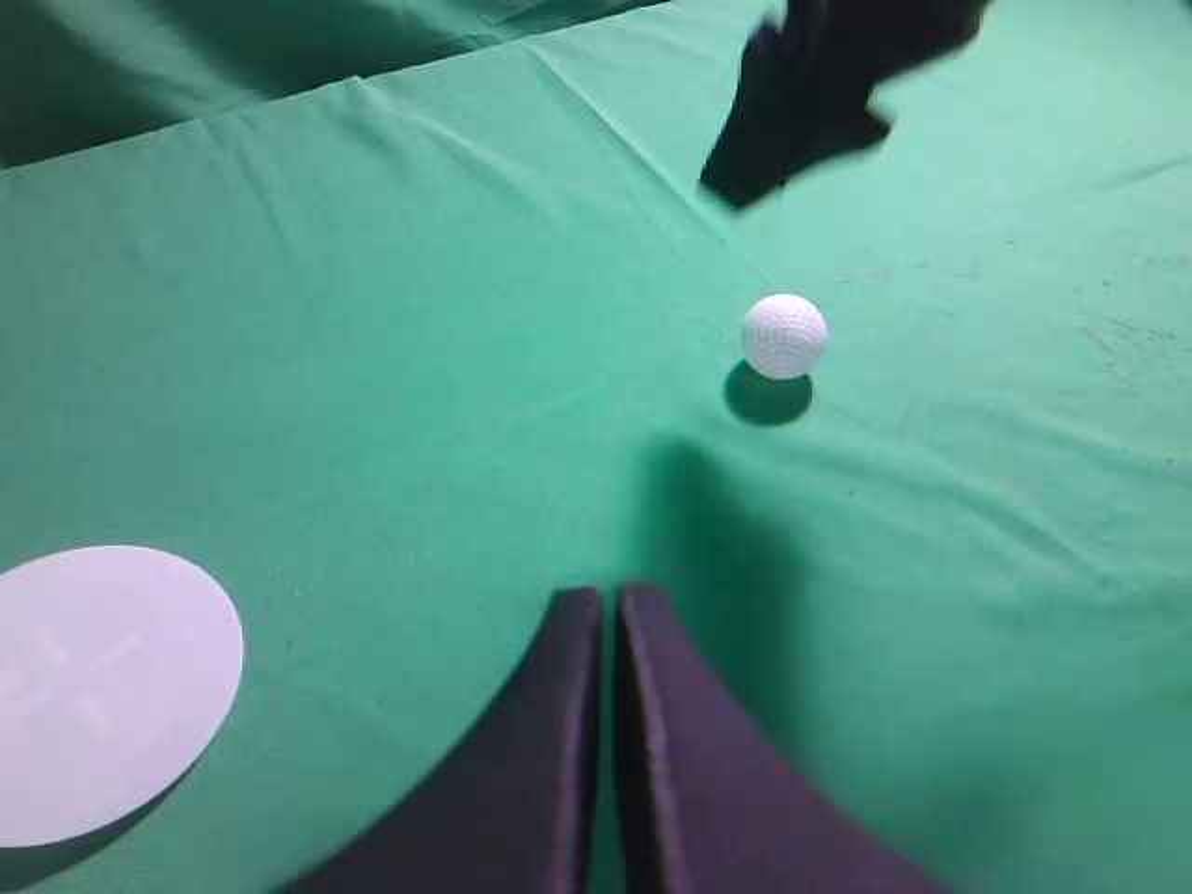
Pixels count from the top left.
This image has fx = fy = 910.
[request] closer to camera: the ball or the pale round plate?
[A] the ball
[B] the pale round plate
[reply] B
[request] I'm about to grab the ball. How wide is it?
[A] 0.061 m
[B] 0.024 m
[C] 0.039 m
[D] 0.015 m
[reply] C
